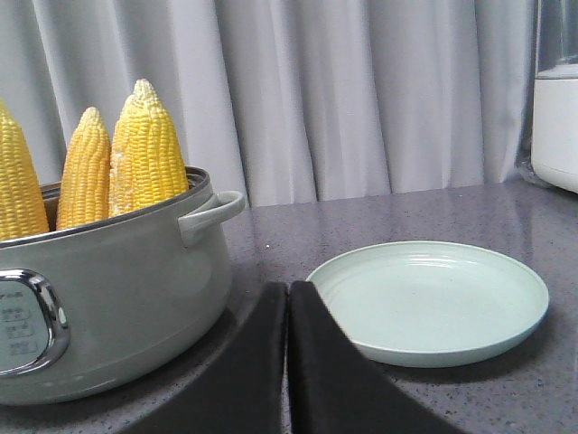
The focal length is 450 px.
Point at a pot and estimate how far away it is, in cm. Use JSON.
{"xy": [105, 298], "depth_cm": 30.9}
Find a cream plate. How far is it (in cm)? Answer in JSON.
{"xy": [416, 303], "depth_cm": 40.2}
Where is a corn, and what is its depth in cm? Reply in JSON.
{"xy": [83, 203], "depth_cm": 44.8}
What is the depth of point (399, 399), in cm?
6.8
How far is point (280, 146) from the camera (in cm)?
79.6
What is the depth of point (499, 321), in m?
0.35
